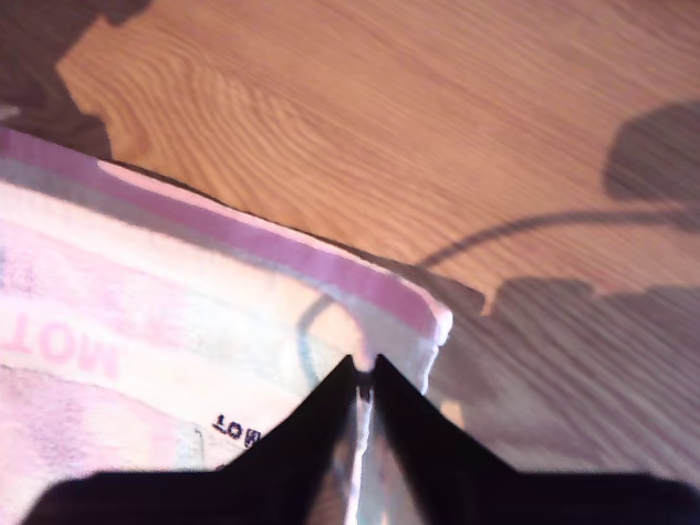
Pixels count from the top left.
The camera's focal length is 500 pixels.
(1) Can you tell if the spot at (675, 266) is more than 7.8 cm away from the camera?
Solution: Yes.
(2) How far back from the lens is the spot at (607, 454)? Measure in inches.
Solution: 6.0 in.
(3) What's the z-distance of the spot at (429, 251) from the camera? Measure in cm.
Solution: 17.1 cm.
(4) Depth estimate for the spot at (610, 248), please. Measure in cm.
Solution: 15.4 cm.
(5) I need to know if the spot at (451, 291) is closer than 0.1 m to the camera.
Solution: No.
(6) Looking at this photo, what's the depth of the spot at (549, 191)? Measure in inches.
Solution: 6.3 in.
